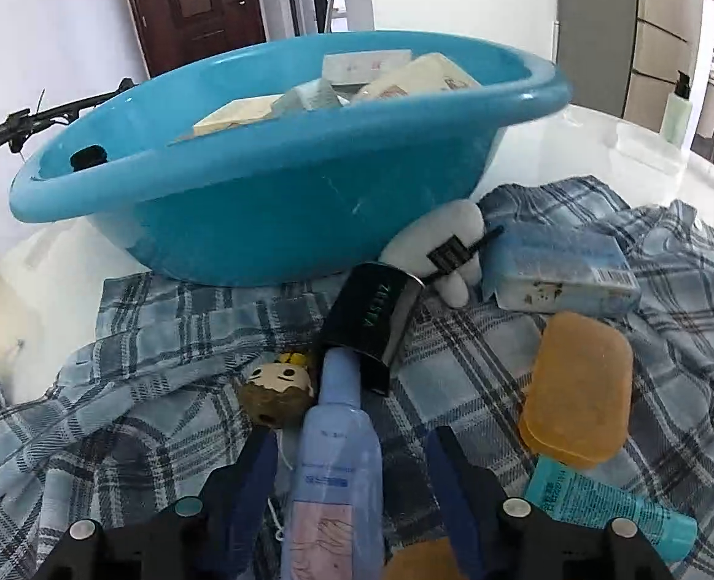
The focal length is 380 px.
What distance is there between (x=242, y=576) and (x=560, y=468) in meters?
0.115

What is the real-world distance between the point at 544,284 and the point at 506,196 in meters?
0.082

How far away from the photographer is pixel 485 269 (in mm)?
169

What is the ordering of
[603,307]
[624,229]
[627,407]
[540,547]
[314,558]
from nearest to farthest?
1. [540,547]
2. [314,558]
3. [627,407]
4. [603,307]
5. [624,229]

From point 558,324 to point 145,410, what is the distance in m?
0.181

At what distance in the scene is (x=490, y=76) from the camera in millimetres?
234

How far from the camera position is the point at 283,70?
1.088 ft

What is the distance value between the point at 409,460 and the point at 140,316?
162mm

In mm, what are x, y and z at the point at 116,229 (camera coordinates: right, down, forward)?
(-106, -30, 142)

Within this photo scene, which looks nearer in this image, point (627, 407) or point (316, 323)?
point (627, 407)

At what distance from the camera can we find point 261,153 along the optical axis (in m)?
0.085

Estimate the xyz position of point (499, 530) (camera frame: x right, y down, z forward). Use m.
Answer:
(0.031, 0.050, 0.064)

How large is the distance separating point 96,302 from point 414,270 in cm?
19.9

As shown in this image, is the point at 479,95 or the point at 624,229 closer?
the point at 479,95

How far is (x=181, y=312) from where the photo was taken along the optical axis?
18.4 centimetres

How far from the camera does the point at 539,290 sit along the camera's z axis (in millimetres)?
155

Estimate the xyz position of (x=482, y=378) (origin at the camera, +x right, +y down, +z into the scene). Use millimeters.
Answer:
(51, 35, 145)

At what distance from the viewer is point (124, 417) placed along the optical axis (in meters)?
0.137

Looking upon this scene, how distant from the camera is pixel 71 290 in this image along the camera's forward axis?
218 millimetres

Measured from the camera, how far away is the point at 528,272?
15.4 centimetres

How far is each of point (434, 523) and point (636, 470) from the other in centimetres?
8.4

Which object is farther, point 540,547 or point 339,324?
point 339,324

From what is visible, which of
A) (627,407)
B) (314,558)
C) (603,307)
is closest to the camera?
(314,558)
